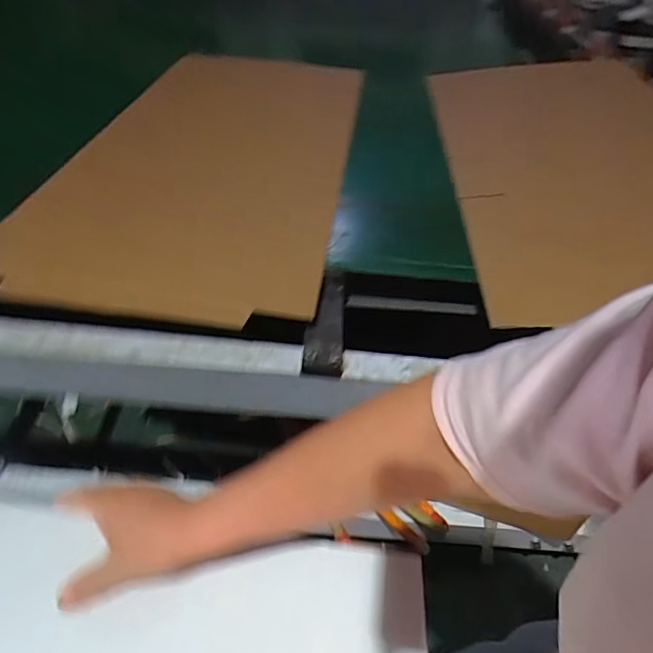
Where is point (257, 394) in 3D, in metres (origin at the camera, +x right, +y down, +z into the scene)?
(-0.106, 0.105, 0.748)

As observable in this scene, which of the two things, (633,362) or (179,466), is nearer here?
(633,362)

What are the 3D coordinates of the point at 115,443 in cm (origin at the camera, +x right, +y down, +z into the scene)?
(-62.3, 34.5, 142.0)

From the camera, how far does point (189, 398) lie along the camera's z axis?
2.517ft

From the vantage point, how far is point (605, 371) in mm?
217

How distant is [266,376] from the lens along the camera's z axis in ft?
2.351

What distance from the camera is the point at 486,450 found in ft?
0.927

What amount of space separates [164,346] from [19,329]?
0.219m

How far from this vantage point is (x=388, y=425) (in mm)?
324

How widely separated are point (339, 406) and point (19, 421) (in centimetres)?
117.1

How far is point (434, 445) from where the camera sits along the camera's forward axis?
313 mm

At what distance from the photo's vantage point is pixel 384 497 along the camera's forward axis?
31.8cm

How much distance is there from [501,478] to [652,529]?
98mm

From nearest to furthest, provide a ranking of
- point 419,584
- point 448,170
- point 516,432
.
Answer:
point 516,432 → point 419,584 → point 448,170

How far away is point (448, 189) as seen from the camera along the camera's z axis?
4.570ft

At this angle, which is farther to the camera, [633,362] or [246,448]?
[246,448]

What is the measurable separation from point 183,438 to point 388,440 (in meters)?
1.213

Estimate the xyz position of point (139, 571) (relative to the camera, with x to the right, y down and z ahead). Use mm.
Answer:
(-145, 190, 374)

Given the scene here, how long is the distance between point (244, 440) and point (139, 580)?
1.036m

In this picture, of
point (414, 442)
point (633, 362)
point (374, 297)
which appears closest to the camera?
point (633, 362)

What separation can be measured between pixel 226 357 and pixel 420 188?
2.952ft

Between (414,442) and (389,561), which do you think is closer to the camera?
(414,442)

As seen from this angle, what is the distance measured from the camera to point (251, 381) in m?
0.726
